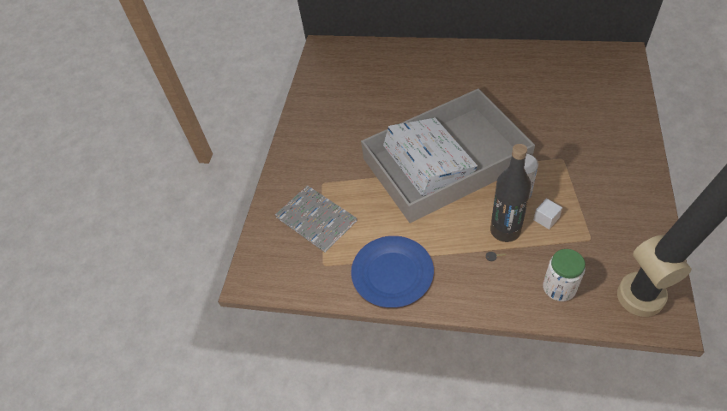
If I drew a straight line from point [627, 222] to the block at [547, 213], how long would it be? 0.21 m
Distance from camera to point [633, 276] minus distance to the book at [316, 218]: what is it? -0.21 m
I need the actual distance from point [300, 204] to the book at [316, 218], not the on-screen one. 0.07 m
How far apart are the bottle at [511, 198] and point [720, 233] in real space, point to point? 1.40 m
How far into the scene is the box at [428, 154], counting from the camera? 1.50 m
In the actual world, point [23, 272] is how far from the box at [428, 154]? 1.89 m
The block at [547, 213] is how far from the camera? 1.42 m
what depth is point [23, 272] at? 2.43 m
